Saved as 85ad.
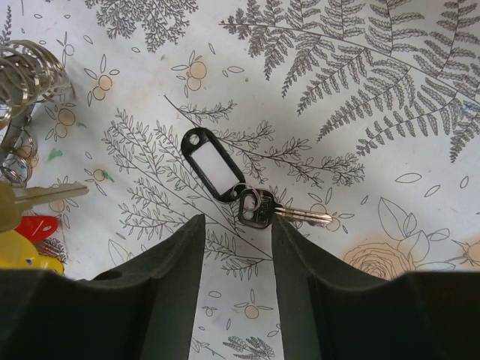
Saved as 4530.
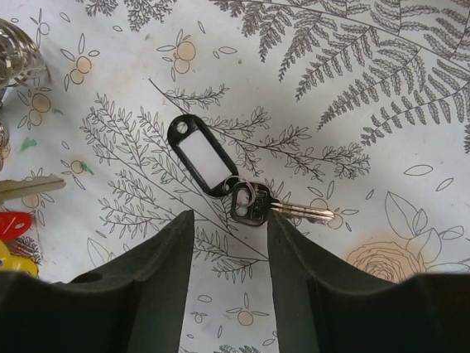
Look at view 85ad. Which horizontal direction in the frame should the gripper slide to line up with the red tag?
left
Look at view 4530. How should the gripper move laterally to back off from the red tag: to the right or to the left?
right
